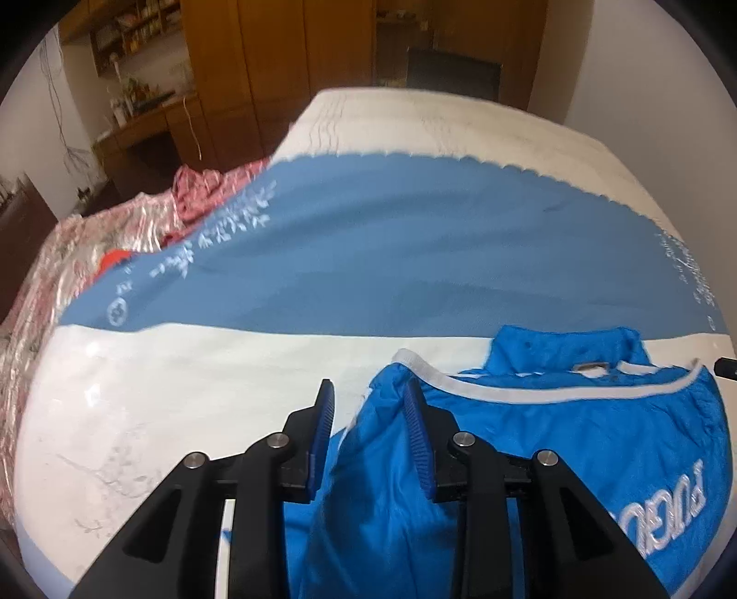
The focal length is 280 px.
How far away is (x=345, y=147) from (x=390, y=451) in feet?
1.348

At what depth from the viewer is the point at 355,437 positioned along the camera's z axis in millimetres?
126

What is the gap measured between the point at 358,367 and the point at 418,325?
2.27 inches

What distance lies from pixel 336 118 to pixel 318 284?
0.423m

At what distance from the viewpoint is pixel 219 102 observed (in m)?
1.212

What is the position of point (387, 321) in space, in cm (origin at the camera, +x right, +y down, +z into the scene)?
(1.5, 0.4, 21.8)

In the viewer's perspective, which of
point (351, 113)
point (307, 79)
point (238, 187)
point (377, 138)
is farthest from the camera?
point (307, 79)

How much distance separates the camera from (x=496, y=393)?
0.482ft

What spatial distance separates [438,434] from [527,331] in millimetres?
157

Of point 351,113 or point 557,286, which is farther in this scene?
point 351,113

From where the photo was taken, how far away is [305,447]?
7.7 cm

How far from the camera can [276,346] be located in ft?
0.676

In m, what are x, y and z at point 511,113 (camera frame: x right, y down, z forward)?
(0.403, -0.567, 0.574)

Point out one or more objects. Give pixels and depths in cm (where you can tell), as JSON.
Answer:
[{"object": "bright blue jacket", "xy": [591, 445]}, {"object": "bedspread", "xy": [207, 392], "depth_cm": 18.6}, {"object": "cluttered desk", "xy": [138, 125]}]

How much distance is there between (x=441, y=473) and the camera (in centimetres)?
6.7

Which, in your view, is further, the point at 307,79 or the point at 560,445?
the point at 307,79

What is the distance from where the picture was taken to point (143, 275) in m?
0.258

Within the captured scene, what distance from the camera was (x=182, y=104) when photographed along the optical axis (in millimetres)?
1152
